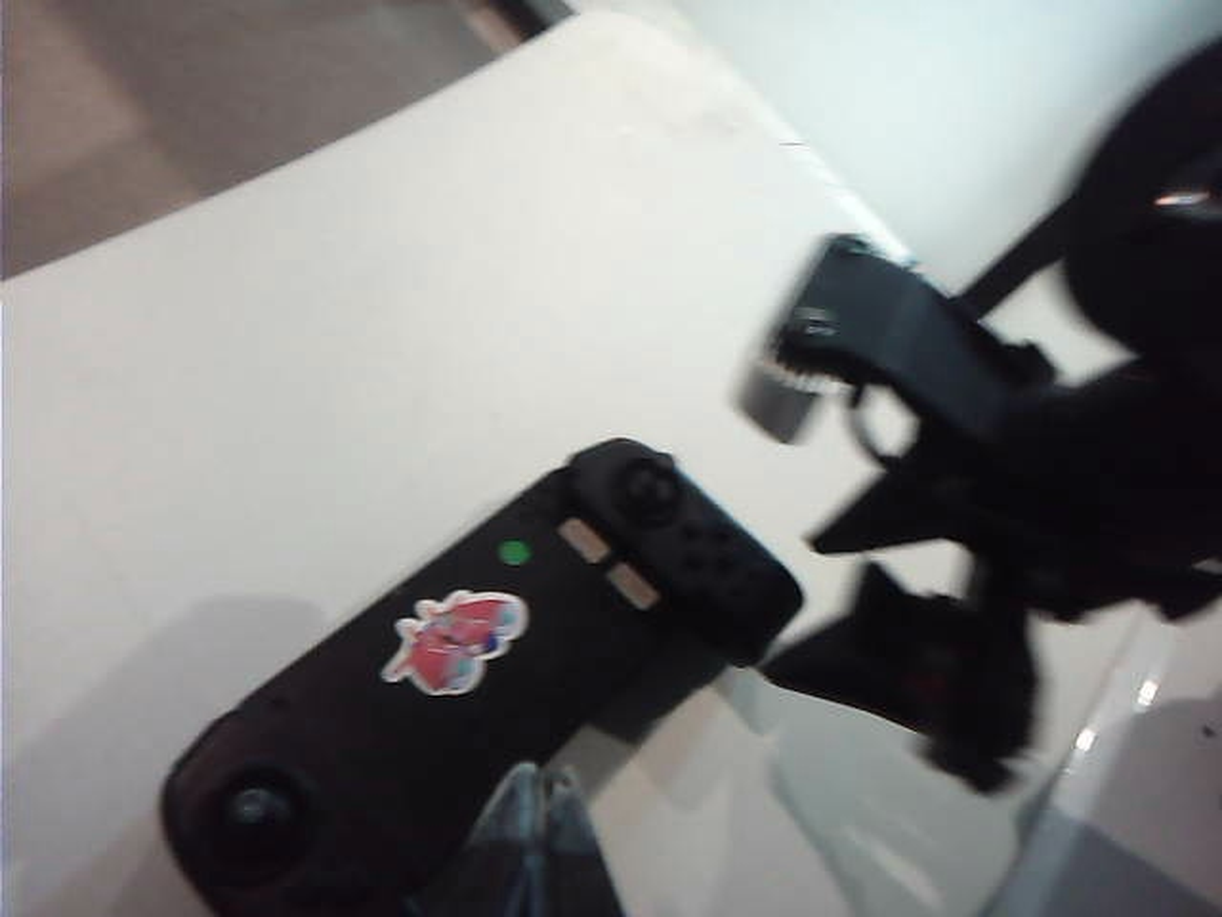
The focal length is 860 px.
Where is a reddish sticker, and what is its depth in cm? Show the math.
Pixel: (451, 639)
Edges: (454, 593), (454, 694)
Size in the image = 694 - 593 = 101 px
True size ≈ 3.4 cm
Distance from the camera = focal length · true size / size in the image = 860 · 3.4 / 101 = 29.0 cm
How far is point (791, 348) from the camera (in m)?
0.223
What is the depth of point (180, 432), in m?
0.320
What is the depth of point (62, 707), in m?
0.267
